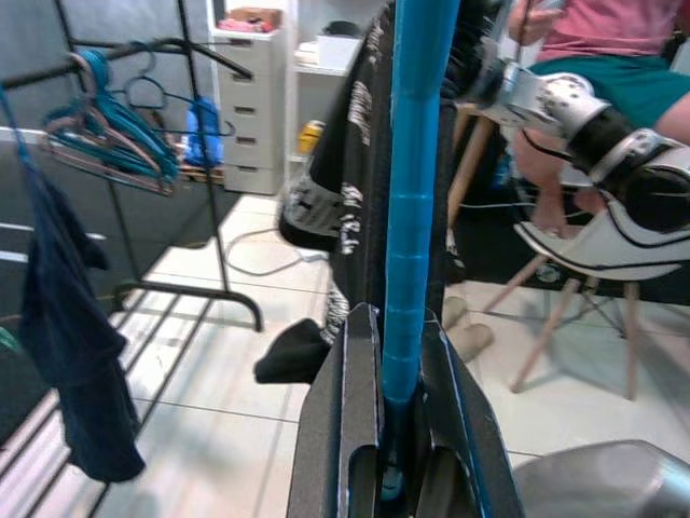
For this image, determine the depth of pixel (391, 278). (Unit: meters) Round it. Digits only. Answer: 0.07
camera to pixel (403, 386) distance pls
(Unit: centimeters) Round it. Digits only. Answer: 7
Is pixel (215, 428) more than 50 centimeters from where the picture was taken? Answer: yes
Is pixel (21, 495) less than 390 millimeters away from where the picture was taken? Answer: no
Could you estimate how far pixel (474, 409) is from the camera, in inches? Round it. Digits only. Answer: 3
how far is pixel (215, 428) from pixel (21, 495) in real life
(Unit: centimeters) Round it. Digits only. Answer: 39
